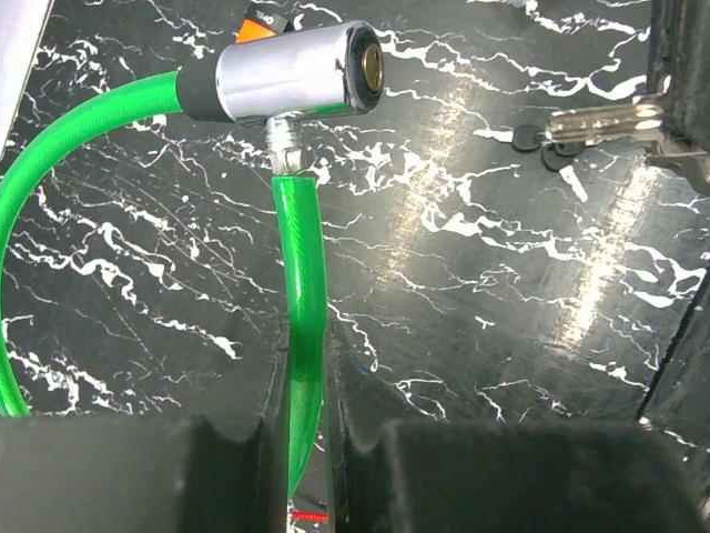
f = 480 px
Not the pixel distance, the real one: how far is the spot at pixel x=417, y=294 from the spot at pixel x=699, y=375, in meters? 0.22 meters
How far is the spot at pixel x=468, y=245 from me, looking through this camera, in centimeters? 42 centimeters
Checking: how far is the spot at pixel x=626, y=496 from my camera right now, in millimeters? 32 millimeters
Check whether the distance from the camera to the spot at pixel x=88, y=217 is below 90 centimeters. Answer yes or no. Yes
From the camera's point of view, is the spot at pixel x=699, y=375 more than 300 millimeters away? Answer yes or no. Yes
